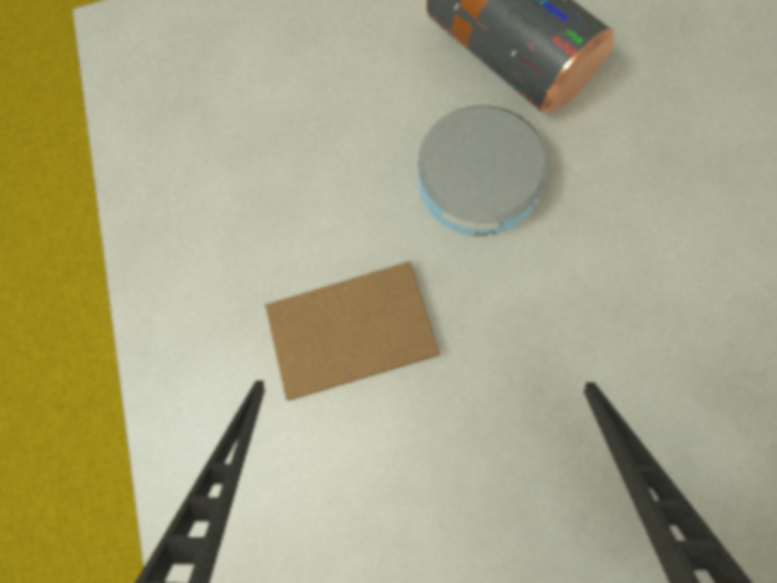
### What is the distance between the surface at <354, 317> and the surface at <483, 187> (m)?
around 0.117 metres

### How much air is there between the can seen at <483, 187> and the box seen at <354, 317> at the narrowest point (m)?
around 0.035 metres

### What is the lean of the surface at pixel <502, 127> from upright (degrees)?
around 90°

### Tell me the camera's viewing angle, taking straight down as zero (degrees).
around 12°

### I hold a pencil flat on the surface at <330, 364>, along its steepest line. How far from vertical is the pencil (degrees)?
around 90°

